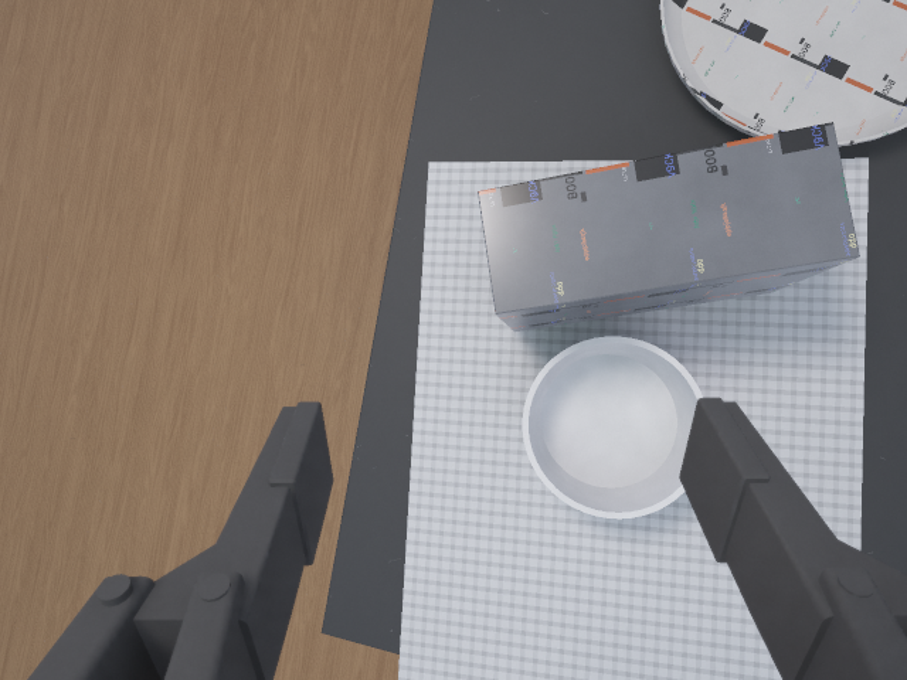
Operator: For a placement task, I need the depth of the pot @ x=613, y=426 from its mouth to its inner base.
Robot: 0.064 meters
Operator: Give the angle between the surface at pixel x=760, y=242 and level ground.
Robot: 0°
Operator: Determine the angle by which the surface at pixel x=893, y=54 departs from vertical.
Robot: 90°
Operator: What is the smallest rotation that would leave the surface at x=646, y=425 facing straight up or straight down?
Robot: 0°
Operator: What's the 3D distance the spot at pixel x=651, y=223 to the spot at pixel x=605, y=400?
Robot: 0.188 meters
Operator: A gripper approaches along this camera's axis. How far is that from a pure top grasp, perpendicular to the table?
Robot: 11°
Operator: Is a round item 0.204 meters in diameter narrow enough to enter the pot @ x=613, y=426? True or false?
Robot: False
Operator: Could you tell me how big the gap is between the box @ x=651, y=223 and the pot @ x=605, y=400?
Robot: 0.020 meters
